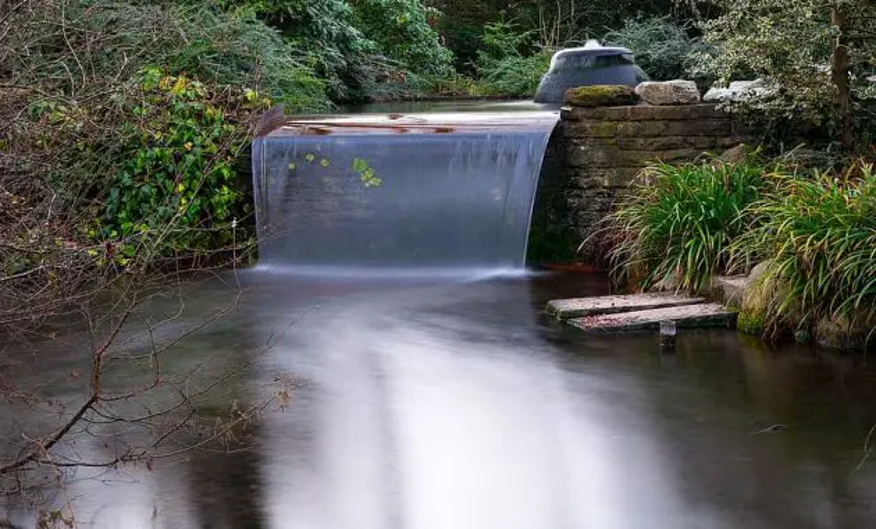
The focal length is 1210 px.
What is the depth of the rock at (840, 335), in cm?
686.7
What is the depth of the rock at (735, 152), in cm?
924.2
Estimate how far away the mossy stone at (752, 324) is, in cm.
739.5
